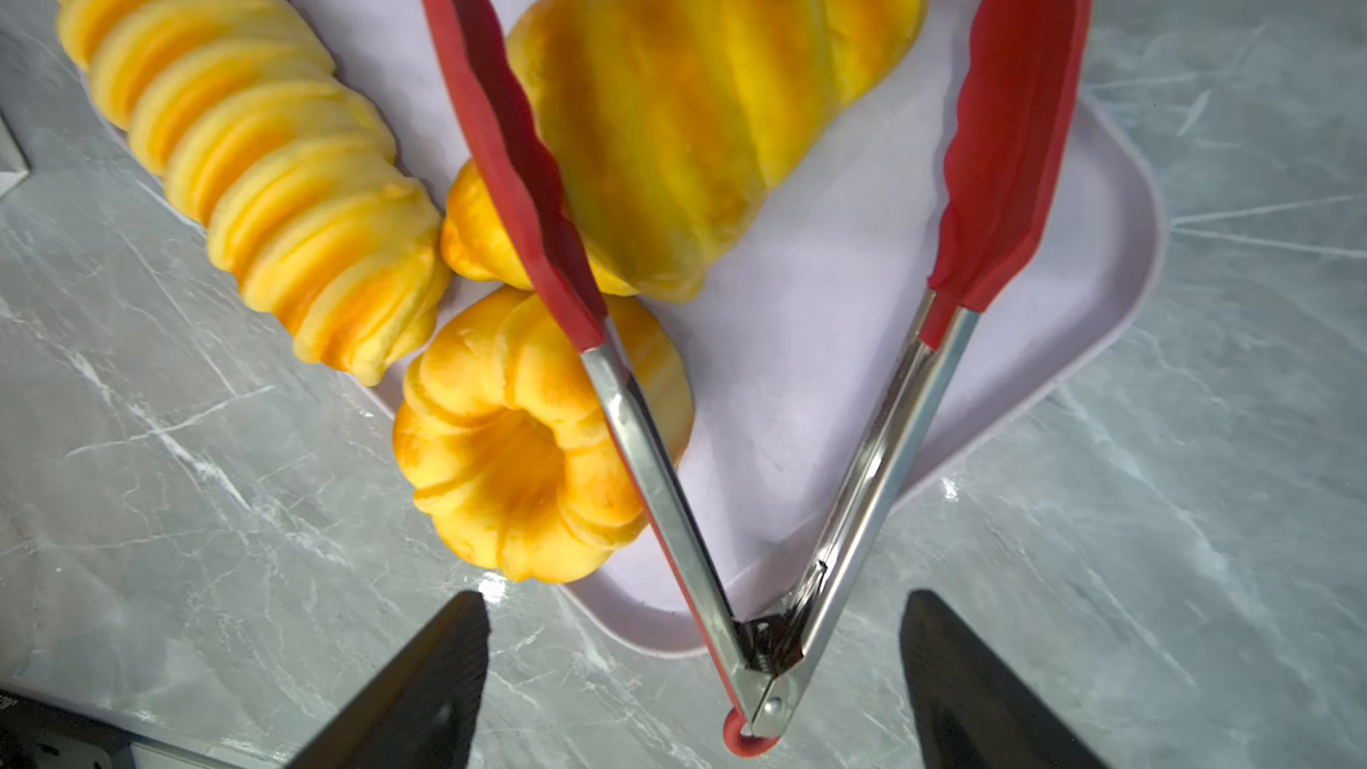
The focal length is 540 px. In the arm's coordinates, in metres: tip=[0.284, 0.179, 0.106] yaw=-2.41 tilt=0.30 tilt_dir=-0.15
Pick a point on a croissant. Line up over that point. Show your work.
Croissant: at (198, 54)
Going straight down, the gripper lands at: (751, 407)
Gap right in the image ≈ -0.151 m
Gap up in the image ≈ 0.102 m
Image right, in the arm's axes = (cos(yaw), sin(yaw)) = (cos(-2.41), sin(-2.41)) = (-0.744, -0.668)
Image up, in the arm's axes = (-sin(yaw), cos(yaw)) = (0.668, -0.744)
Move = gap right · image right + gap up · image up = -0.151 · (-0.744, -0.668) + 0.102 · (0.668, -0.744) = (0.180, 0.025) m
Goal = tip + move = (0.284, 0.179) + (0.180, 0.025) = (0.464, 0.204) m
Distance to move = √(0.180² + 0.025²) = 0.182 m
Lined up already (within 0.02 m)? 0.182 ≥ 0.02, so no
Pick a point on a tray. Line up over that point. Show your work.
Tray: at (788, 336)
Going straight down, the gripper lands at: (751, 407)
Gap right in the image ≈ 0.011 m
Gap up in the image ≈ 0.024 m
Image right, in the arm's axes = (cos(yaw), sin(yaw)) = (cos(-2.41), sin(-2.41)) = (-0.744, -0.668)
Image up, in the arm's axes = (-sin(yaw), cos(yaw)) = (0.668, -0.744)
Move = gap right · image right + gap up · image up = 0.011 · (-0.744, -0.668) + 0.024 · (0.668, -0.744) = (0.008, -0.025) m
Goal = tip + move = (0.284, 0.179) + (0.008, -0.025) = (0.292, 0.154) m
Distance to move = √(0.008² + (-0.025)²) = 0.026 m
Lined up already (within 0.02 m)? 0.026 ≥ 0.02, so no
